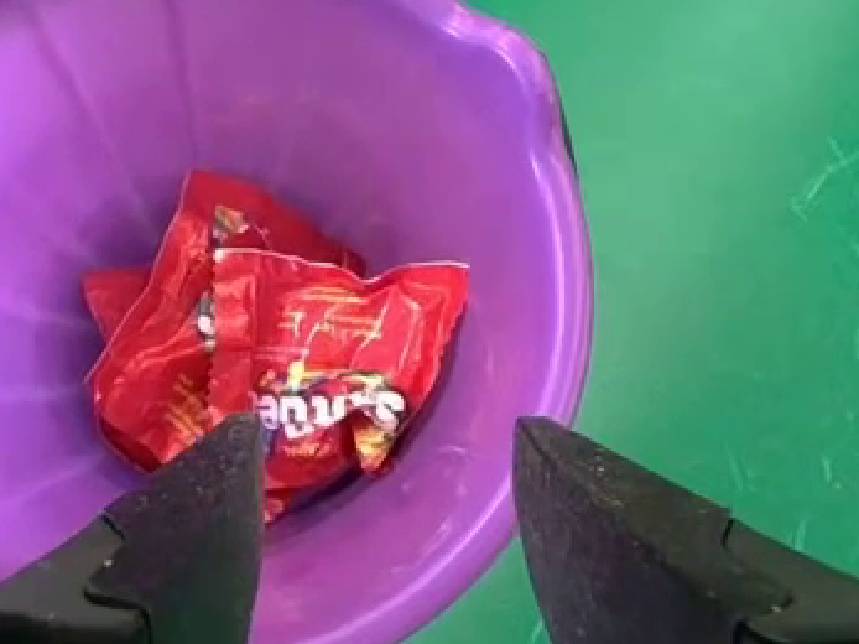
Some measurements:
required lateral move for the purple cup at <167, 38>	left
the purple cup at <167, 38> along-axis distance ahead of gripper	12 cm
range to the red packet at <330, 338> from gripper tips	11 cm
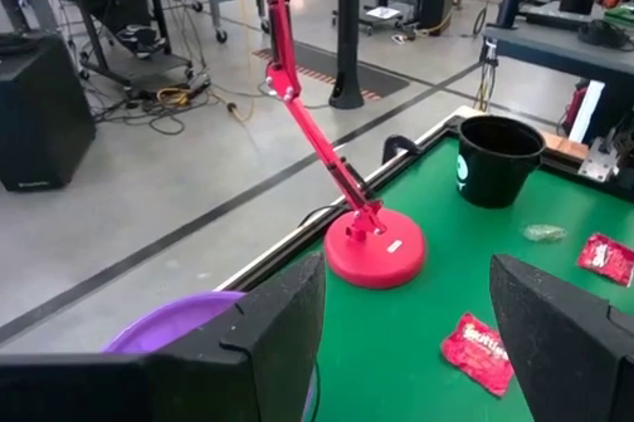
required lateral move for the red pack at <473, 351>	right
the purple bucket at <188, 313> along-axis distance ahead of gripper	21 cm
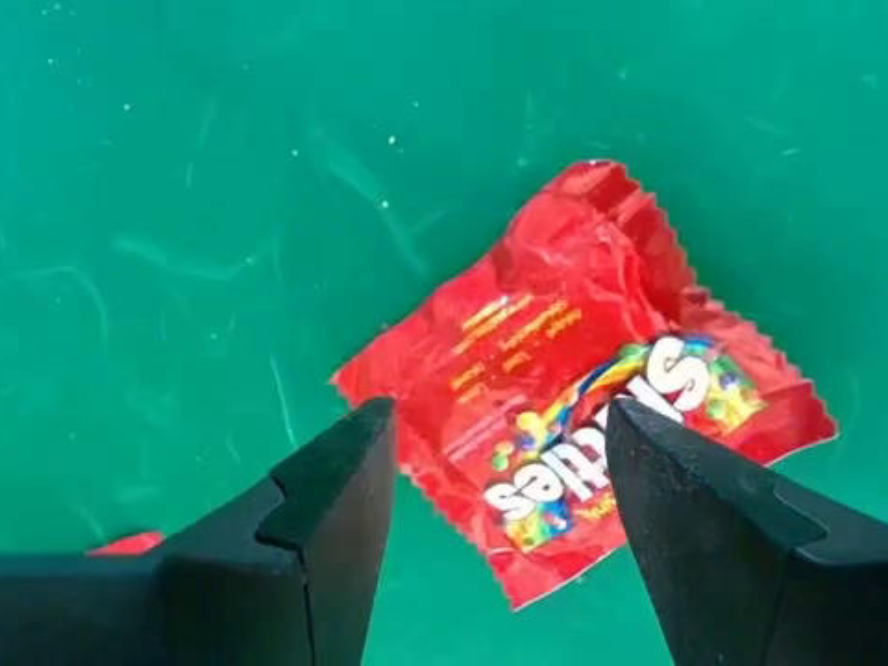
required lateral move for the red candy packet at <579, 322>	right
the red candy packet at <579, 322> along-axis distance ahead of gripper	2 cm
